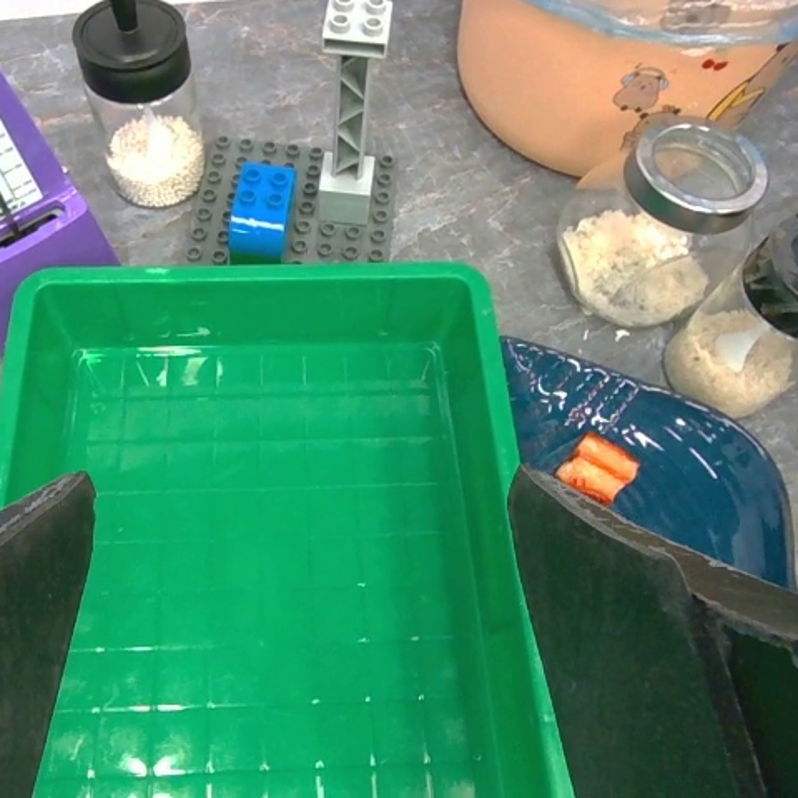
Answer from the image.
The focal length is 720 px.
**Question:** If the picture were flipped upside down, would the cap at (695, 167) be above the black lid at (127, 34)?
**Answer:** yes

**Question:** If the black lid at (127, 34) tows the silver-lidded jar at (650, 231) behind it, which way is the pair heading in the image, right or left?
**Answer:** left

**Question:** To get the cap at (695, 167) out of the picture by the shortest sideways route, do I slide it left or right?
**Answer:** right

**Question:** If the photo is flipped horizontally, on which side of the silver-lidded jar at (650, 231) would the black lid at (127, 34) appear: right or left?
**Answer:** right

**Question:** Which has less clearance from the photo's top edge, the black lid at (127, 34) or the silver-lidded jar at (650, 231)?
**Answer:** the black lid

